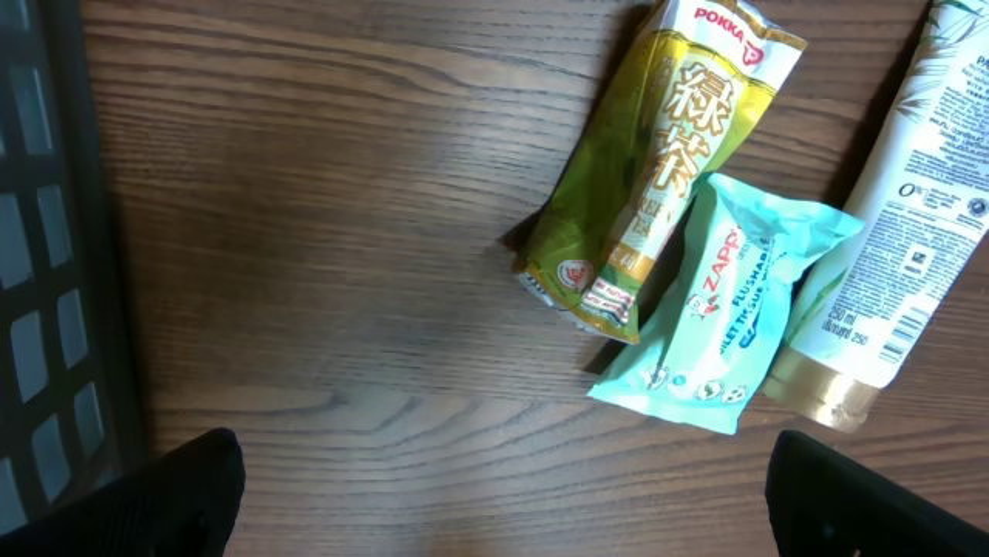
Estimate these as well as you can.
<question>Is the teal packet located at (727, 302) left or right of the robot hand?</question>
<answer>Right.</answer>
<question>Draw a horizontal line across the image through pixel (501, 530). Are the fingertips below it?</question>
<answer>No.</answer>
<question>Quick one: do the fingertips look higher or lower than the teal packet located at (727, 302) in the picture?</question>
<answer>Lower.</answer>
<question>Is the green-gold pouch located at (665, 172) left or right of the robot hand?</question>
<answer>Right.</answer>
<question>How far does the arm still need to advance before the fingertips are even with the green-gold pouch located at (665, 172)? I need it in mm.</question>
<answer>Approximately 100 mm.</answer>
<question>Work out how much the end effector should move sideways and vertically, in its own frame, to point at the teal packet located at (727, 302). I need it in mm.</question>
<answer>101 mm right, 32 mm down.</answer>
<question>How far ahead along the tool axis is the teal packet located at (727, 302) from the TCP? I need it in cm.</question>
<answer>Approximately 12.1 cm.</answer>
